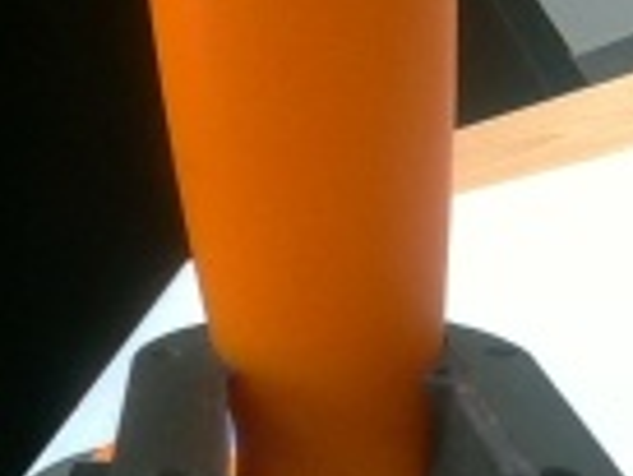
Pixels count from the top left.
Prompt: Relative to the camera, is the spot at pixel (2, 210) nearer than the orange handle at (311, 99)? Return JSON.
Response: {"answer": false}

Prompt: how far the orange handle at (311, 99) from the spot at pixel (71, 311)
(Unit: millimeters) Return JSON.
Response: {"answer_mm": 1496}

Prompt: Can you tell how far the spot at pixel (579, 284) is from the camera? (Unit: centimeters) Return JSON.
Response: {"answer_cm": 36.9}

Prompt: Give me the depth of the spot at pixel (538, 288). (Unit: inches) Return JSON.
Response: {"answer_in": 15.1}

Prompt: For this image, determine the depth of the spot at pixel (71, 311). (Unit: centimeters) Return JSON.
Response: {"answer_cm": 152.8}

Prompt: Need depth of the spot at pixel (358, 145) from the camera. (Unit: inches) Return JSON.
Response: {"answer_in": 3.4}

